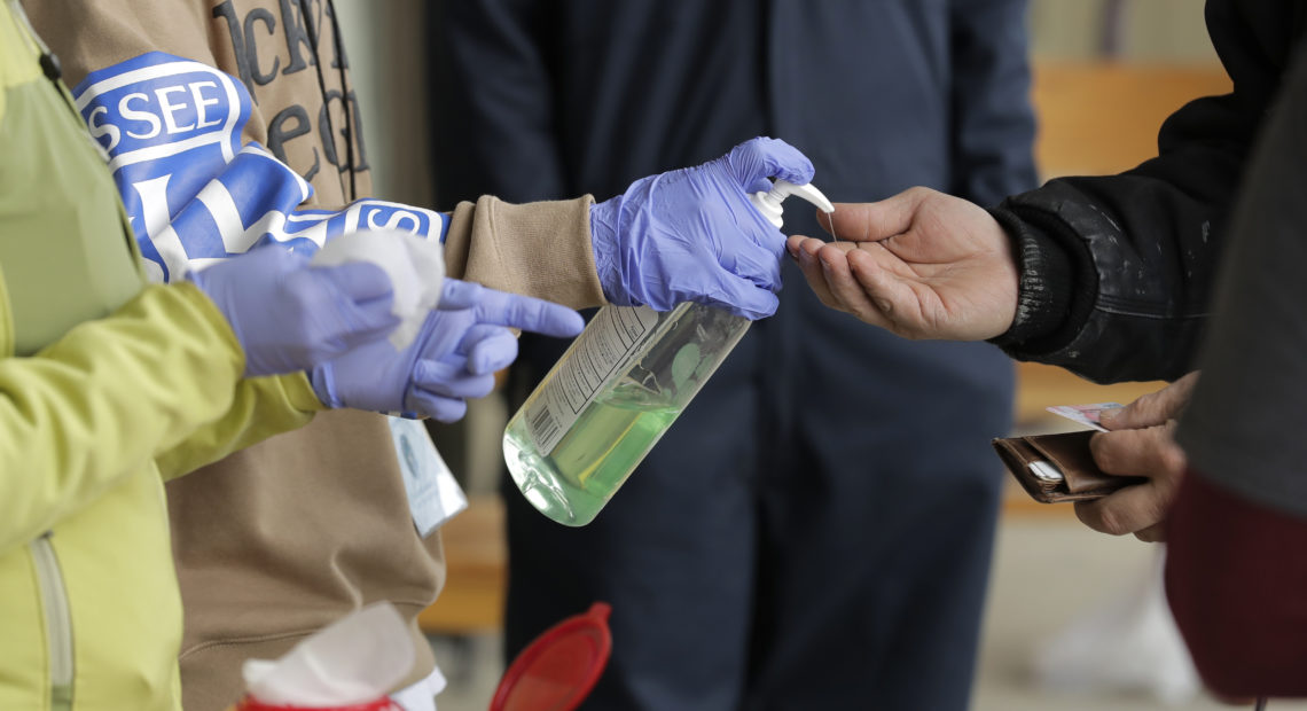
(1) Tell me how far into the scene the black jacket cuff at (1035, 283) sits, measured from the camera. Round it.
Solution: Approx. 111 cm
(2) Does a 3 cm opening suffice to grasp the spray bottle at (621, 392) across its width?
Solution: No
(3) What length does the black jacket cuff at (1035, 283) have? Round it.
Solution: Approx. 10 cm
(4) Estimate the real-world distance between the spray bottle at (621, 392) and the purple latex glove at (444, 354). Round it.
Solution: Approx. 15 cm
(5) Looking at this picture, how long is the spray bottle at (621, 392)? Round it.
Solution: Approx. 27 cm
